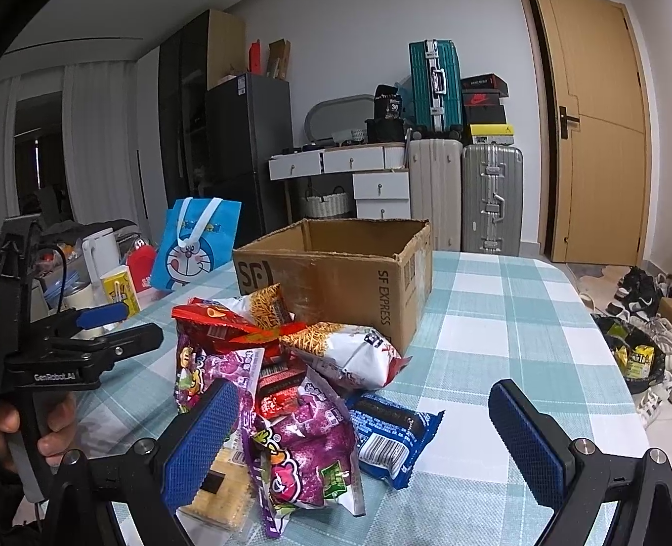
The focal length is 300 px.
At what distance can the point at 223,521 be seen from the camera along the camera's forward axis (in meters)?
0.13

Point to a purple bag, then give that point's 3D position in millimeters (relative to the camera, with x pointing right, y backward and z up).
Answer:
(306,450), at (-19, -155, -102)

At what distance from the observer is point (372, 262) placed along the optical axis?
26.6 centimetres

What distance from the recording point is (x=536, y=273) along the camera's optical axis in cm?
47.8

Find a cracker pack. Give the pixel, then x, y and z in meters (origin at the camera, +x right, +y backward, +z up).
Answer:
[222, 485], at (-0.077, -0.150, -0.133)

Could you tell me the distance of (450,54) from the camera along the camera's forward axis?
68.58 inches

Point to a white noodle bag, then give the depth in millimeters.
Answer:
(350, 352), 232 millimeters

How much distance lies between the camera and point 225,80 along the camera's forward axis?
8.045 ft

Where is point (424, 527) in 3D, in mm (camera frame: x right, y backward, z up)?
(49, -127, -149)

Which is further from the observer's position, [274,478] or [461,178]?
[461,178]

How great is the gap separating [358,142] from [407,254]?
7.561ft

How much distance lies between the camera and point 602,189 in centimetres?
183.7

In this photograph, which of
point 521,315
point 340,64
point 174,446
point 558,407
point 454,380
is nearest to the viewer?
point 174,446

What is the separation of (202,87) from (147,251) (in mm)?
2555

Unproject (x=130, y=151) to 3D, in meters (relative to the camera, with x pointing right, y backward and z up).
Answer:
(-2.631, -2.981, 1.584)

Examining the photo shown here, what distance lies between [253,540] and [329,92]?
125.45 inches

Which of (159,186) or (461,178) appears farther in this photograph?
(159,186)

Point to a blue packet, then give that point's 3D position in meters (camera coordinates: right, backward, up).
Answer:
(390, 436), at (0.034, -0.177, -0.107)

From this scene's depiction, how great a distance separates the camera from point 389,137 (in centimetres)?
213.9

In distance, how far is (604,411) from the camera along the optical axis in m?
0.17

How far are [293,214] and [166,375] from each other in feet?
8.03

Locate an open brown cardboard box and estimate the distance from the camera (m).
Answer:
(330, 263), 0.287 m

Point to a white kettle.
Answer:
(101, 253)
